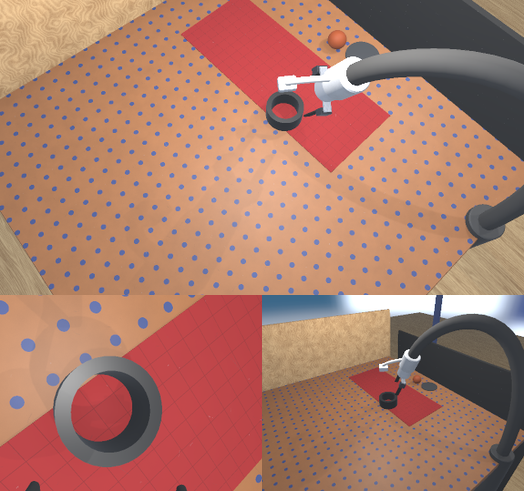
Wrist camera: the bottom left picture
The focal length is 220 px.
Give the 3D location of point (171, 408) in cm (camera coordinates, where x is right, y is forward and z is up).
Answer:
(5.2, 28.0, -2.0)

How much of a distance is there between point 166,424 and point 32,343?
0.18 m

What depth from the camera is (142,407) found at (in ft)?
0.76

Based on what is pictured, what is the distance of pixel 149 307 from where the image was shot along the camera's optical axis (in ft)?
0.88

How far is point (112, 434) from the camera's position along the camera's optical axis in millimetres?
251

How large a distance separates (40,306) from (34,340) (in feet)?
0.11

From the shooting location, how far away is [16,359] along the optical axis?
8.55 inches

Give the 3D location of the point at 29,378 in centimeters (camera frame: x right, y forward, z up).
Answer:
(-10.4, 22.1, 1.5)

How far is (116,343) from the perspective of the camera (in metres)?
0.26

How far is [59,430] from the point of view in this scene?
185 mm

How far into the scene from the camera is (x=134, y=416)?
249 millimetres

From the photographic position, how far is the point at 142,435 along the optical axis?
21.3 cm

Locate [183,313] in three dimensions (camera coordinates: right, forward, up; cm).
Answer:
(6.8, 28.4, 10.2)

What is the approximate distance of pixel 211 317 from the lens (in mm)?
300
